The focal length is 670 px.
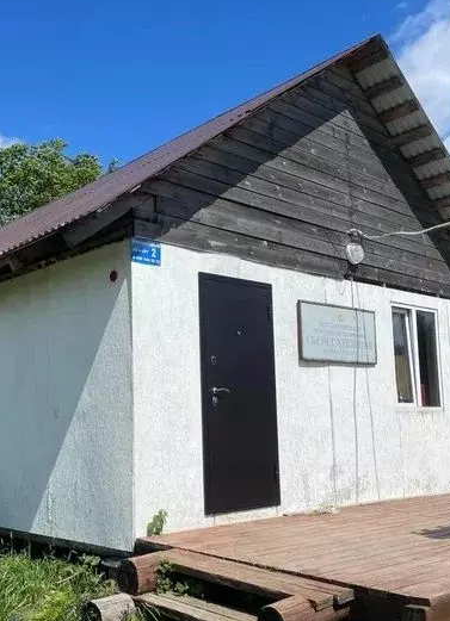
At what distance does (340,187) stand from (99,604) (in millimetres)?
5833

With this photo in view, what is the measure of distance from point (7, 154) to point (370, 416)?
26599mm

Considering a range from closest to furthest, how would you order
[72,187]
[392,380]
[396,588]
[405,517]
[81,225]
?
[396,588] < [81,225] < [405,517] < [392,380] < [72,187]

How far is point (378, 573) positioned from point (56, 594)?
227 cm

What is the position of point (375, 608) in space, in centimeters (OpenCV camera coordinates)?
(83, 163, 361)

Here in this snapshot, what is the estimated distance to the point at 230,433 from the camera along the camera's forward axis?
6201 mm

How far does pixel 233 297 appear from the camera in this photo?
6583 millimetres

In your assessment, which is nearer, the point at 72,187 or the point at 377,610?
the point at 377,610

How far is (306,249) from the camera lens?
7.61 meters

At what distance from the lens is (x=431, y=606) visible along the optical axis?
11.0ft

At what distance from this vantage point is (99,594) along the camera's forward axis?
4.81 m

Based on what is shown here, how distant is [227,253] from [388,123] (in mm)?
4012

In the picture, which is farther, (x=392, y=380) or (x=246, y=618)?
(x=392, y=380)

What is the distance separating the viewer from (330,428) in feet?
24.2

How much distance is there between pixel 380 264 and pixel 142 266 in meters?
3.95

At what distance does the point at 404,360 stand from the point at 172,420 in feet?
13.8

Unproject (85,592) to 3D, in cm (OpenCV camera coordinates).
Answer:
(-106, 215, 495)

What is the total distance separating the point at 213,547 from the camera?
4875mm

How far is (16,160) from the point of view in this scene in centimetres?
3029

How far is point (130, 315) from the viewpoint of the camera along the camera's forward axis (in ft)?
18.5

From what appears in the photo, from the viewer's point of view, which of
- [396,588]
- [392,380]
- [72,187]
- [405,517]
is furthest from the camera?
[72,187]

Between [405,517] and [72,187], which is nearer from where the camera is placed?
[405,517]

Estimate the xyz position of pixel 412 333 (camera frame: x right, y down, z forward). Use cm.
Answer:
(248, 31, 904)
